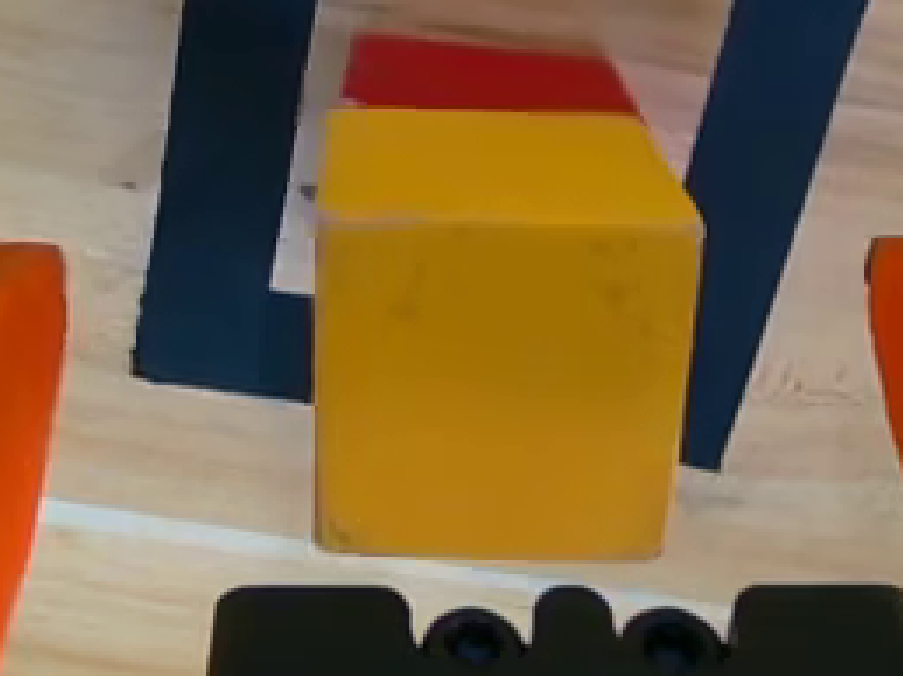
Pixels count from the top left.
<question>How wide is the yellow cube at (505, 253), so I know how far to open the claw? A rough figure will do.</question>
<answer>4 centimetres.</answer>
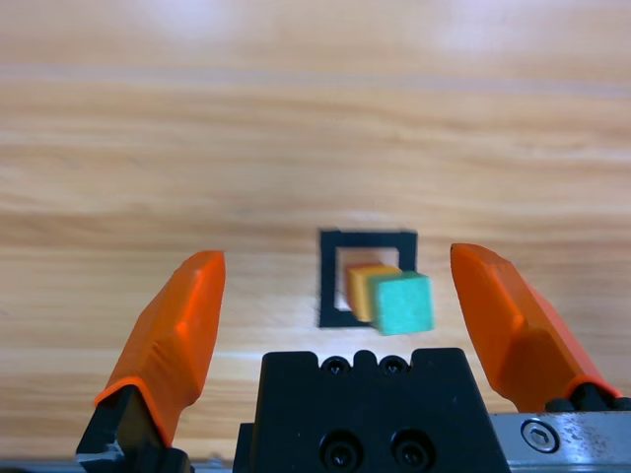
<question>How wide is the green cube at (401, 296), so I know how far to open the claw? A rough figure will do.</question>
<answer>5 centimetres.</answer>
